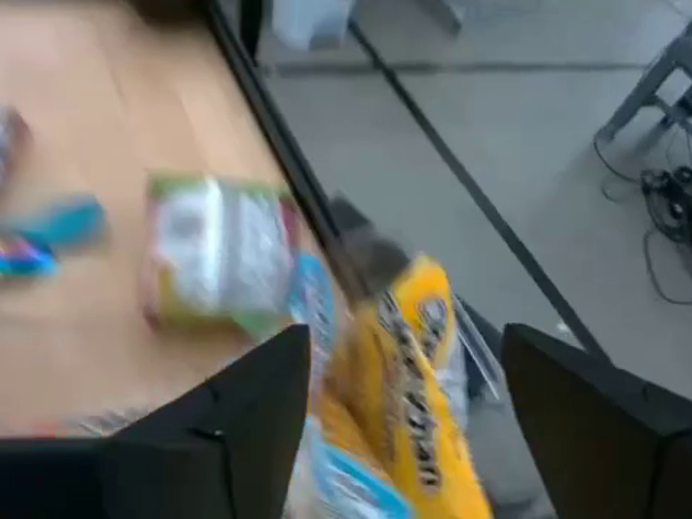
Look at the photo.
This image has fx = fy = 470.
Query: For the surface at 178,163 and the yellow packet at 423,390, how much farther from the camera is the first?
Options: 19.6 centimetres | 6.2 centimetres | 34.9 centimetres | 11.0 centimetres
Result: 19.6 centimetres
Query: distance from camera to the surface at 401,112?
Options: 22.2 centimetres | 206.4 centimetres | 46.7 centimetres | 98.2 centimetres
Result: 206.4 centimetres
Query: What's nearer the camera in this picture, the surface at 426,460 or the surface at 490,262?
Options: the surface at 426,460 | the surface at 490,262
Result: the surface at 426,460
